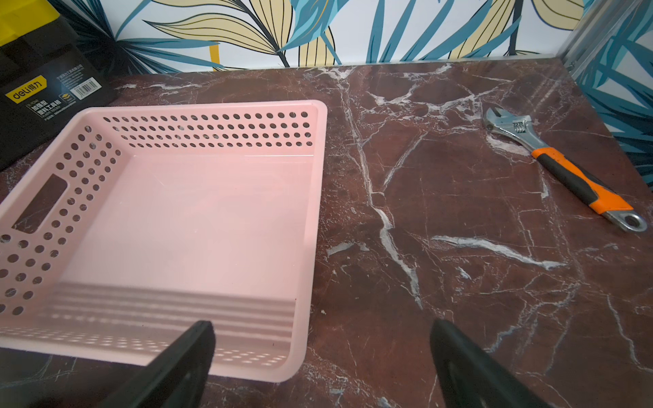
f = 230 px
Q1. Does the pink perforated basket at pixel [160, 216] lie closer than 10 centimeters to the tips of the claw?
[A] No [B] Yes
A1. [A]

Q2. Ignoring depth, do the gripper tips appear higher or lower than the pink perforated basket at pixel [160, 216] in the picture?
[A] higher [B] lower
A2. [B]

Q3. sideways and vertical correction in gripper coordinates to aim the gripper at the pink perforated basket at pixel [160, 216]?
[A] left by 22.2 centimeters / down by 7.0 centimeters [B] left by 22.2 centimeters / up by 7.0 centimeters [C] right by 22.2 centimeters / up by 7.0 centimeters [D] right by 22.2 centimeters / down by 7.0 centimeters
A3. [A]

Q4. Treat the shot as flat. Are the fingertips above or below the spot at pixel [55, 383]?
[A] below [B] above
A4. [B]

